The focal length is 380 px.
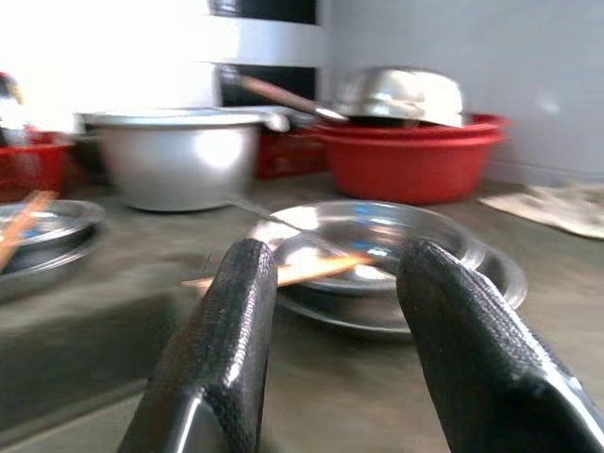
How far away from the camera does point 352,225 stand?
33.5cm

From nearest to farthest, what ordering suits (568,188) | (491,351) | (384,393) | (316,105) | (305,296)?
(491,351) < (384,393) < (305,296) < (316,105) < (568,188)

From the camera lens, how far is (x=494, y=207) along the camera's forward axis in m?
0.506

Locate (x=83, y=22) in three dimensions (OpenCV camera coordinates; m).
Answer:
(-0.394, -0.361, 0.693)

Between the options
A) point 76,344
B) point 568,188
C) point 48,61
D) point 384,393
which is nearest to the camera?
point 384,393

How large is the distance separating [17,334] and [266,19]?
81.6 centimetres

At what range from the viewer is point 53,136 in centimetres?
57.5

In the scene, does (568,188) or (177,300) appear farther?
(568,188)

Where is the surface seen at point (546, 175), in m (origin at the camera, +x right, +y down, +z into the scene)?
(0.378, -0.071, 0.588)

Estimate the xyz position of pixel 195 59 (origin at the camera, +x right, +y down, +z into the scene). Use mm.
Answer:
(-224, -342, 812)

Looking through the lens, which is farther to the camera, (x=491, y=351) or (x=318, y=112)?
(x=318, y=112)

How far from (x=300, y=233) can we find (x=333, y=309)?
0.326 feet

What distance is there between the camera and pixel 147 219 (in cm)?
47.9

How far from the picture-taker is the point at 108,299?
293 millimetres

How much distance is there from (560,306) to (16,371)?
1.262 feet

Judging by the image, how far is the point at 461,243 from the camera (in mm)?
272

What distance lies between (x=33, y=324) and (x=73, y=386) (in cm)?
6.0

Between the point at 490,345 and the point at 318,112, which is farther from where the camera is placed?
the point at 318,112

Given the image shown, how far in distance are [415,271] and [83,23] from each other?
2.705ft

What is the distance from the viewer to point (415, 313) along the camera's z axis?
0.293 feet

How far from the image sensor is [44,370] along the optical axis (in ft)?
0.898

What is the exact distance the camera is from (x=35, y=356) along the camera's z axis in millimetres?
267

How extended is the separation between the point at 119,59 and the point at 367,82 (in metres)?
0.504
